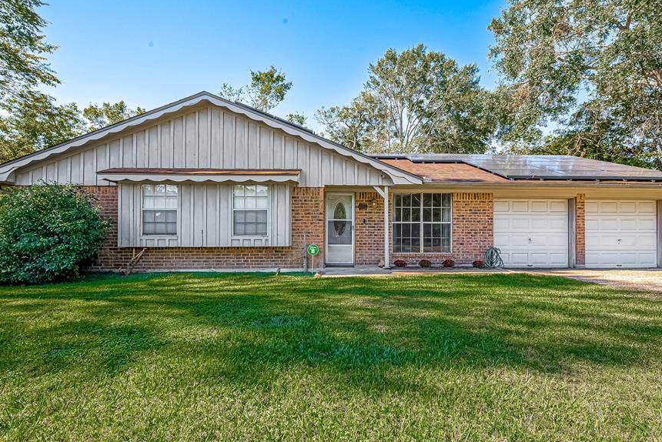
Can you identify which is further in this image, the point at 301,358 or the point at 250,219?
the point at 250,219

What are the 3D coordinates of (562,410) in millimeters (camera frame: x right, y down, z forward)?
(1525, 1248, 2225)

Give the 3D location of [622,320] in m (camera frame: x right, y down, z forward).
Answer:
(3.74, 1.28, 4.30)

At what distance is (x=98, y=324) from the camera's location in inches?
170

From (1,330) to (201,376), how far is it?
2.95m

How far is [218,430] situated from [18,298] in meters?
6.02

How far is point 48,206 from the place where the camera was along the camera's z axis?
8586mm

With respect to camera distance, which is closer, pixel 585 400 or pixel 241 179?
pixel 585 400

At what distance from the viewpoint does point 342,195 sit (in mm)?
10579

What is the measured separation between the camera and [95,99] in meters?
24.6

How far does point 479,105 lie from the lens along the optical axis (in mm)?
20991

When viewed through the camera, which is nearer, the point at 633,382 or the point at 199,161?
the point at 633,382

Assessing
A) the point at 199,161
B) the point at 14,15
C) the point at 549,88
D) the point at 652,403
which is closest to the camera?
the point at 652,403

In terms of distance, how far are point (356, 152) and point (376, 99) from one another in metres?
21.1

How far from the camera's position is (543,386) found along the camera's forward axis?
2.55 m

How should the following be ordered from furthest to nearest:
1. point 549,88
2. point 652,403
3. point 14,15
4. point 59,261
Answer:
point 549,88
point 14,15
point 59,261
point 652,403

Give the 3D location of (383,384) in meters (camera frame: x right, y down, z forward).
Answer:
(0.40, 1.23, 2.62)

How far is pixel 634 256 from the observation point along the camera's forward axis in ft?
34.6

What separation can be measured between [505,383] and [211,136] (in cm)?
915

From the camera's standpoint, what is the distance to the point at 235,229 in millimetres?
9677

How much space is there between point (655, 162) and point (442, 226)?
1821cm

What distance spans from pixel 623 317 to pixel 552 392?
3013mm

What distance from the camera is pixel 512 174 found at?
1039 centimetres
